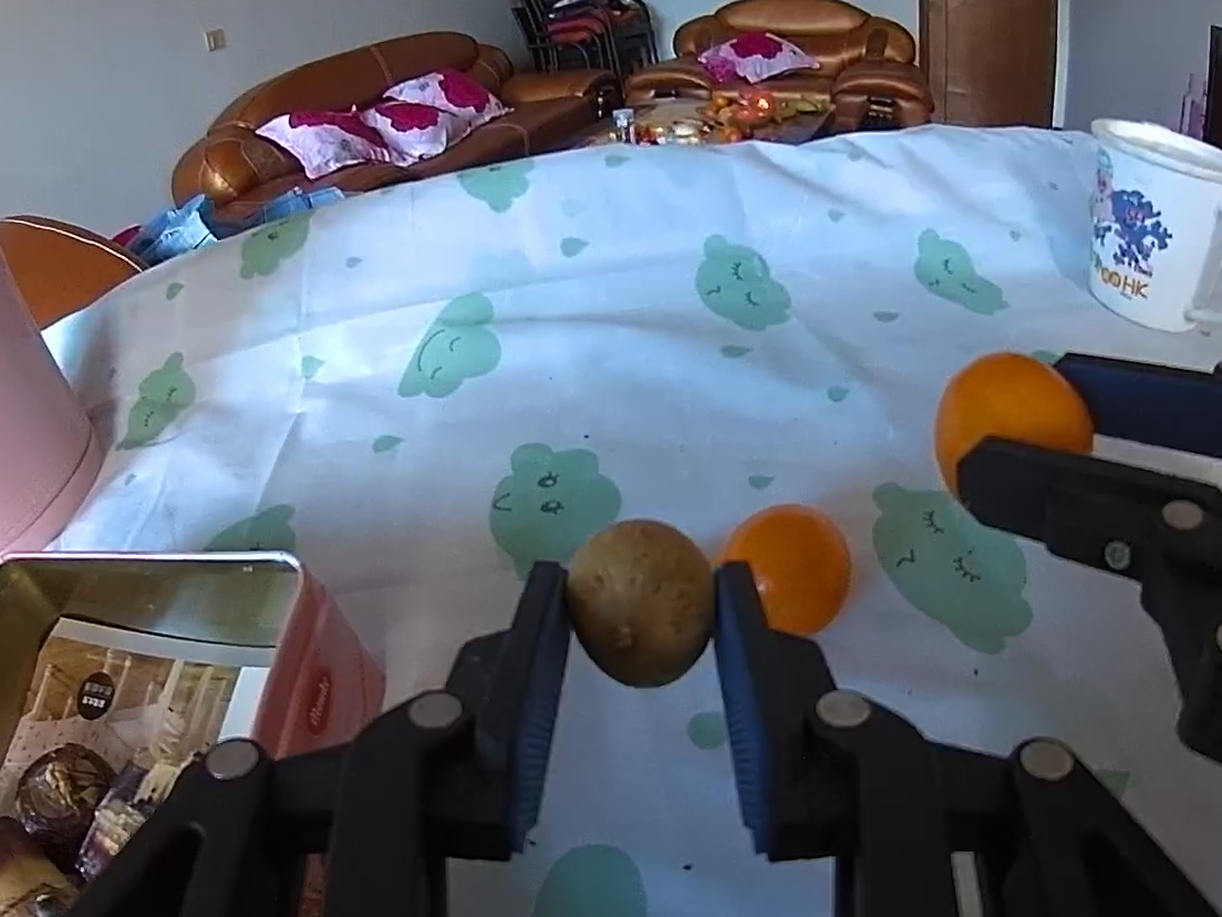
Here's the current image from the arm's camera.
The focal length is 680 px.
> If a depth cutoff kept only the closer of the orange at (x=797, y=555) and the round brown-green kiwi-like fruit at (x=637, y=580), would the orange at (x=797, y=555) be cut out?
yes
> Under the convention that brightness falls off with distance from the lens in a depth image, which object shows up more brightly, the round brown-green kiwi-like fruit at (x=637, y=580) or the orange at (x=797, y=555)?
the round brown-green kiwi-like fruit
